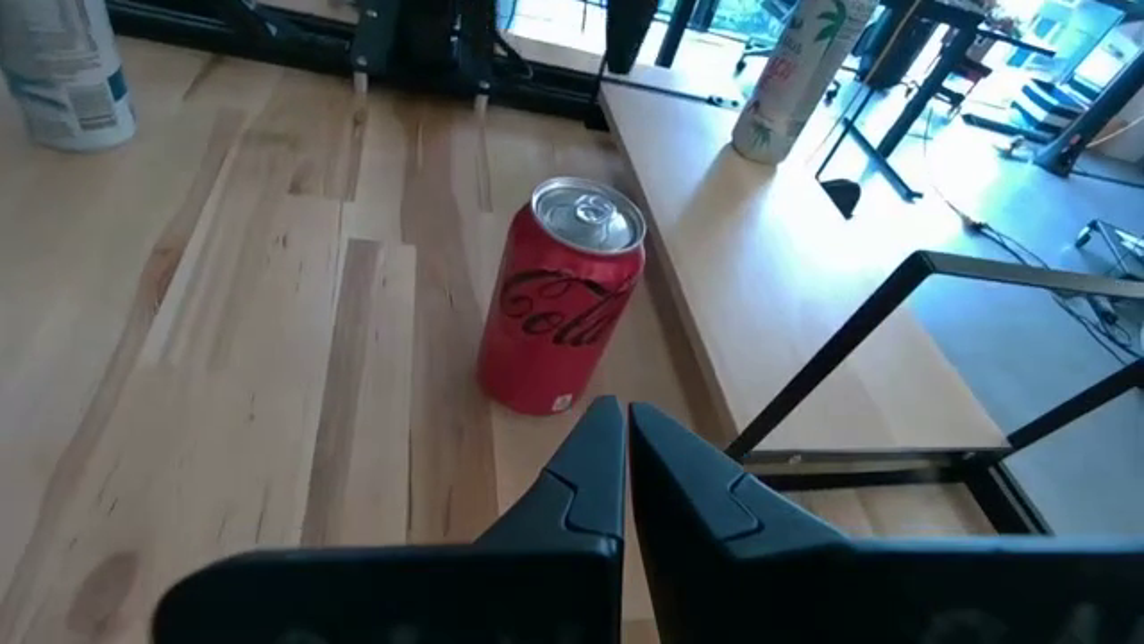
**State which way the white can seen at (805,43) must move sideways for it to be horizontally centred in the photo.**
left

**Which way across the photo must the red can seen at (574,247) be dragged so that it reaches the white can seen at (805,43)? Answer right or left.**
right

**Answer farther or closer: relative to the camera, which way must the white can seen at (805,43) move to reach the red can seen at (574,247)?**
closer

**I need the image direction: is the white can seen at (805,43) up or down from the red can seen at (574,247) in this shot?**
up

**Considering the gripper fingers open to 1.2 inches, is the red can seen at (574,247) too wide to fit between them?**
Yes

